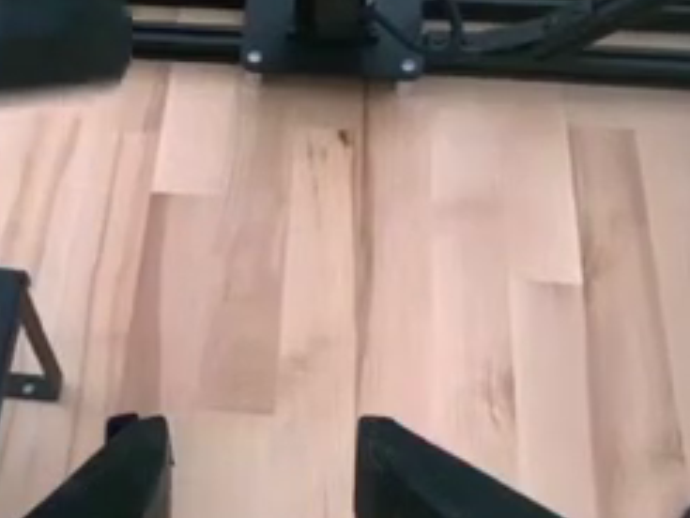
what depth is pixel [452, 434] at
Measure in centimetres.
53.7 cm
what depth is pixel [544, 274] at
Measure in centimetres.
60.2 cm
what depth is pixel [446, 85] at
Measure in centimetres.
67.5 cm
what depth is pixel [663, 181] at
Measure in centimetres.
65.0 cm
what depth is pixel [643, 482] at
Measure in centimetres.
53.7 cm
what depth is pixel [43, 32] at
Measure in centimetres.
18.7 cm
